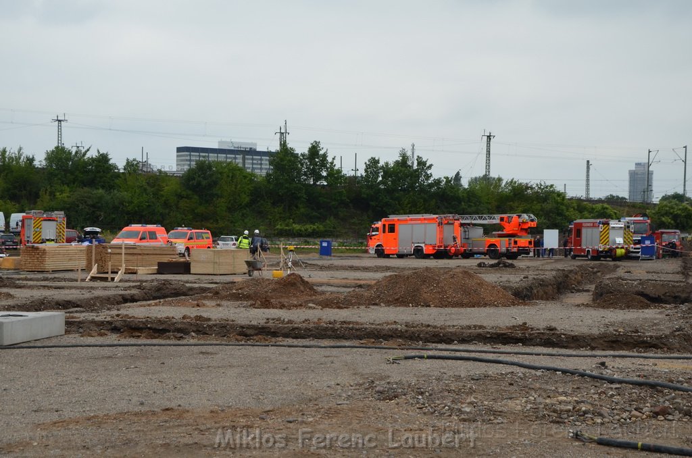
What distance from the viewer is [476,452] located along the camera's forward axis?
614cm

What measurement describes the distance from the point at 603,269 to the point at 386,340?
30.0 metres

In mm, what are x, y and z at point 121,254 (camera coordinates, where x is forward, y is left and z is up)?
(27625, 8552, -967)

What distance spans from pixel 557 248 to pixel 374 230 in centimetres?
1345

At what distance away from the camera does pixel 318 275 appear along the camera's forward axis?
3062cm

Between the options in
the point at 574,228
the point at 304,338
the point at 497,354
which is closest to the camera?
the point at 497,354

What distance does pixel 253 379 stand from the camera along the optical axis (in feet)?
30.2

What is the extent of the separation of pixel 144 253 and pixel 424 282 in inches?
593

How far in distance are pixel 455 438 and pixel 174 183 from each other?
6931cm

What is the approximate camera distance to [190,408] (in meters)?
7.61

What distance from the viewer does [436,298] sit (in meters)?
18.5

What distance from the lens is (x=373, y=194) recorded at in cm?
7681

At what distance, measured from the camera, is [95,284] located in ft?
79.0

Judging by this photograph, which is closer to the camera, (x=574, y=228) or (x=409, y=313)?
(x=409, y=313)

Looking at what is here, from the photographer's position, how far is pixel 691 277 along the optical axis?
31.0m

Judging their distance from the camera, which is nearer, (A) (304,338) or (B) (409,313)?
(A) (304,338)

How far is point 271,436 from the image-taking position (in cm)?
650

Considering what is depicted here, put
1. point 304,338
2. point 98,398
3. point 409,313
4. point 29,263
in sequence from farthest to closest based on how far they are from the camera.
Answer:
1. point 29,263
2. point 409,313
3. point 304,338
4. point 98,398

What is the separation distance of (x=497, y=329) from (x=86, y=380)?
7.81 metres

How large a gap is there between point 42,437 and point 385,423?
10.3ft

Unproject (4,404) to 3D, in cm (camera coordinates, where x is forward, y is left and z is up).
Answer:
(782, 369, -190)

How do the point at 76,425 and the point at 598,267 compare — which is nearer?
the point at 76,425

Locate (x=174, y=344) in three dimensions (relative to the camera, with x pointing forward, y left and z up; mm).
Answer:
(11781, 2800, -1887)
